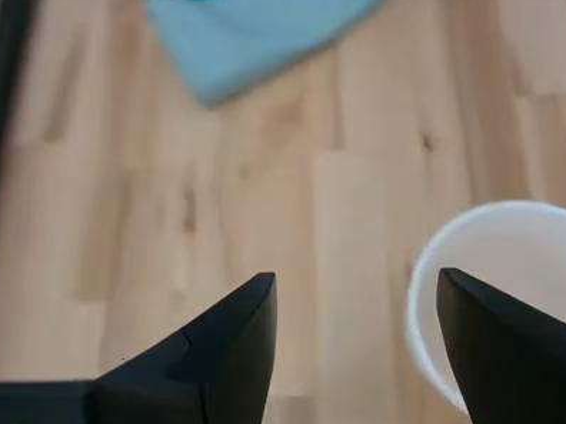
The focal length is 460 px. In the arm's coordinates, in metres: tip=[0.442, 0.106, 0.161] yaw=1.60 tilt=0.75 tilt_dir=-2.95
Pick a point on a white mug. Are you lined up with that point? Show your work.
White mug: pixel (522, 243)
Spot straight below the gripper: (377, 353)
Gap right in the picture ~ 0.062 m
Gap up in the picture ~ 0.033 m
Picture right, in the arm's axes = (cos(yaw), sin(yaw)) = (cos(1.60), sin(1.60)) = (-0.029, 1.000)
Picture up, in the arm's axes = (-sin(yaw), cos(yaw)) = (-1.000, -0.029)
Move = gap right * picture right + gap up * picture up = 0.062 * (-0.029, 1.000) + 0.033 * (-1.000, -0.029) = (-0.035, 0.061) m
New position = tip + move = (0.442, 0.106) + (-0.035, 0.061) = (0.407, 0.167) m
Distance to move = sqrt((-0.035)**2 + 0.061**2) = 0.070 m
Lined up (within 0.02 m)? 0.070 >= 0.02, so no
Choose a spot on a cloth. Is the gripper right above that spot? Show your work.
Cloth: pixel (239, 26)
Spot straight below the gripper: (377, 353)
Gap right in the picture ~ -0.083 m
Gap up in the picture ~ 0.219 m
Picture right, in the arm's axes = (cos(yaw), sin(yaw)) = (cos(1.60), sin(1.60)) = (-0.029, 1.000)
Picture up, in the arm's axes = (-sin(yaw), cos(yaw)) = (-1.000, -0.029)
Move = gap right * picture right + gap up * picture up = -0.083 * (-0.029, 1.000) + 0.219 * (-1.000, -0.029) = (-0.217, -0.089) m
New position = tip + move = (0.442, 0.106) + (-0.217, -0.089) = (0.225, 0.017) m
Distance to move = sqrt((-0.217)**2 + (-0.089)**2) = 0.235 m
Lined up (within 0.02 m)? 0.235 >= 0.02, so no
